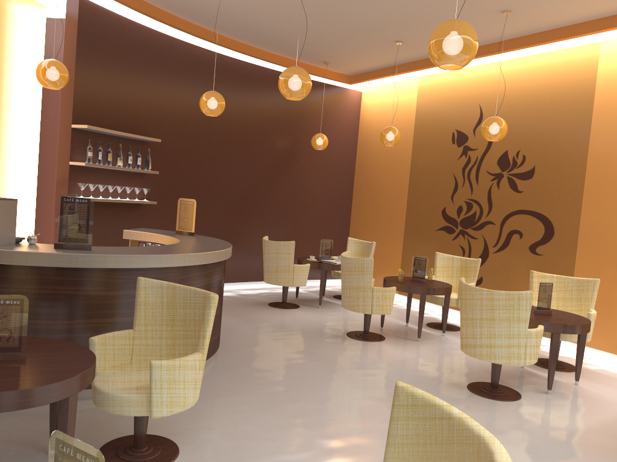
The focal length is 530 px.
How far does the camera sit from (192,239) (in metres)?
5.65

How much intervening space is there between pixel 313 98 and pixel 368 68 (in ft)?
3.68

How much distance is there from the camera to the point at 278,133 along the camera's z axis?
940cm

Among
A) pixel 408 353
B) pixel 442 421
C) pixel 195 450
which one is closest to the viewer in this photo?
pixel 442 421

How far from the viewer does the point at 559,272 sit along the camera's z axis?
6.94 metres

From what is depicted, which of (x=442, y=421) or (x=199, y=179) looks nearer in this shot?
(x=442, y=421)

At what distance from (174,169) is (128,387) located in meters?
5.35

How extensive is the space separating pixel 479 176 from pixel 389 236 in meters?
2.14

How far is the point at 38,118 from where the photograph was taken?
6912 mm

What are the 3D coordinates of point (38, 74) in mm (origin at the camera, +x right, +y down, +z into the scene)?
(-2608, -1509, 5157)

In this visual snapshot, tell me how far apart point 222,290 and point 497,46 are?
5112 mm

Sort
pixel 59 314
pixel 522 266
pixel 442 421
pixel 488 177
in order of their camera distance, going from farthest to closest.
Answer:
pixel 488 177 > pixel 522 266 > pixel 59 314 > pixel 442 421

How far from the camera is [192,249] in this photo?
4635 millimetres

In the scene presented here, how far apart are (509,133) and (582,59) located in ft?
4.29

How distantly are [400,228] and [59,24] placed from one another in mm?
6105

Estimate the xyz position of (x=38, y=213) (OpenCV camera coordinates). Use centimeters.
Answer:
(-379, -24, 750)

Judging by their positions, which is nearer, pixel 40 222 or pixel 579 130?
pixel 579 130

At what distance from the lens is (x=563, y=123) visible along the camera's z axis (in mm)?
6974

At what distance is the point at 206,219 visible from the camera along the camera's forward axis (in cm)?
858

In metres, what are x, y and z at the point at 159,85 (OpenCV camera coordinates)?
(-2.13, -2.08, 7.62)

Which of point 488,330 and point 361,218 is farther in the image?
point 361,218

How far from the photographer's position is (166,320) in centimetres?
352

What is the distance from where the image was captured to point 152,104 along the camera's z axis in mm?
7556
